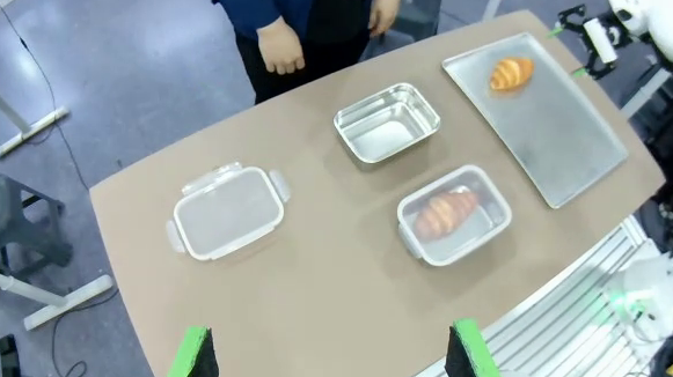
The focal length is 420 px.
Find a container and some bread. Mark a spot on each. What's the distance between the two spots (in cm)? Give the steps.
Container: pixel (490, 217), depth ≈ 75.1 cm
Bread: pixel (446, 211), depth ≈ 72.0 cm
Gap across the image ≈ 9.7 cm
Depth gap = 75.1 - 72.0 = 3.1 cm
Total distance = sqrt(gap across the image^2 + depth gap^2) = sqrt(9.7^2 + 3.1^2) = 10.2 cm
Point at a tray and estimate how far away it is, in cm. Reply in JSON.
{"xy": [547, 122], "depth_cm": 85.0}
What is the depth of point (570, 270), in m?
0.870
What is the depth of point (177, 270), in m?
0.709
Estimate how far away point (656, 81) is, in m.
1.443
